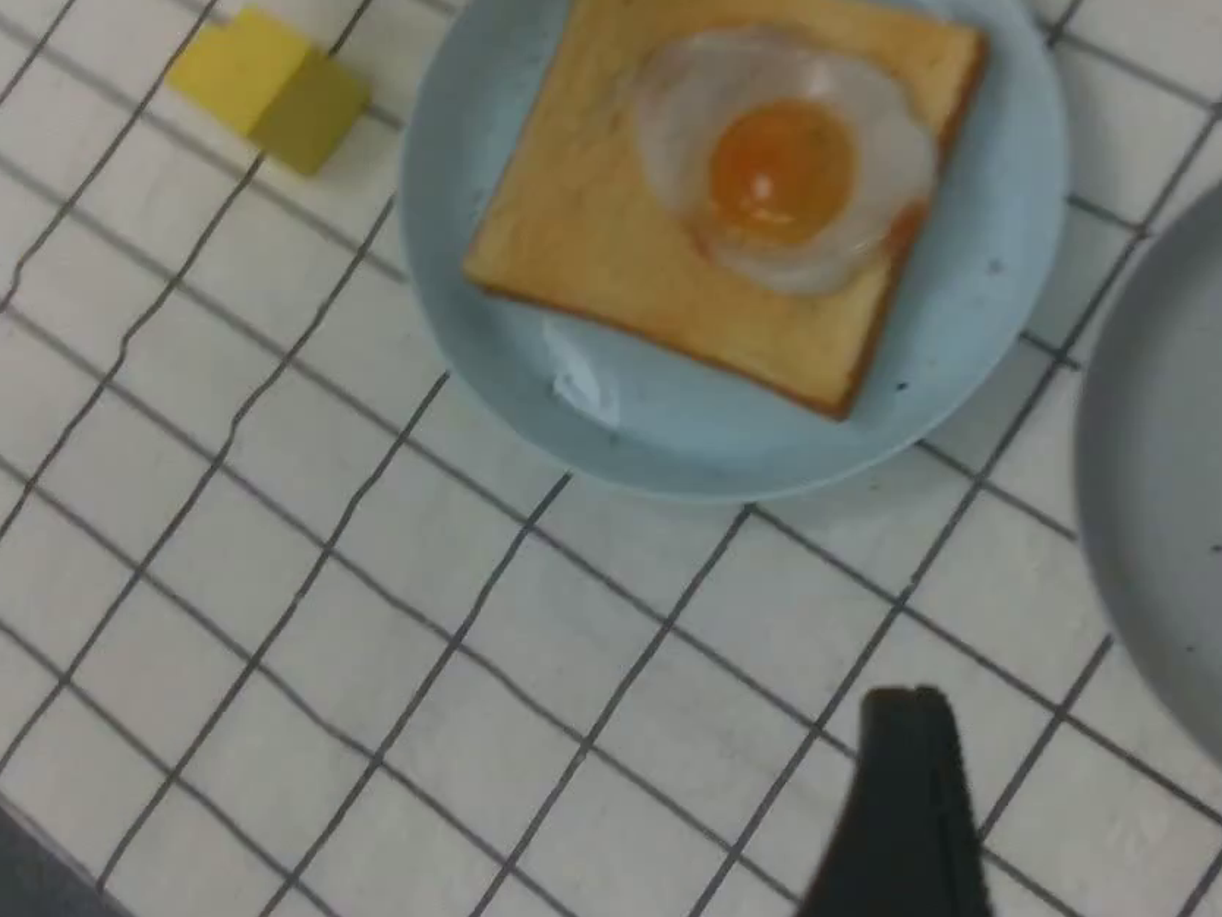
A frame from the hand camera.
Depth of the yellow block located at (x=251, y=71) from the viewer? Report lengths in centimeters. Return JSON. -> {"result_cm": 38.6}
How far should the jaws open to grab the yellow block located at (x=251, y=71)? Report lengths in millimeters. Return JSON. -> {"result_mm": 34}
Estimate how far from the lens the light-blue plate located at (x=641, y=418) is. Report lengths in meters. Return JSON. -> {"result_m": 0.374}
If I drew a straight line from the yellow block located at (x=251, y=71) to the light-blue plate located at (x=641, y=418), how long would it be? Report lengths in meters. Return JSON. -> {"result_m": 0.152}
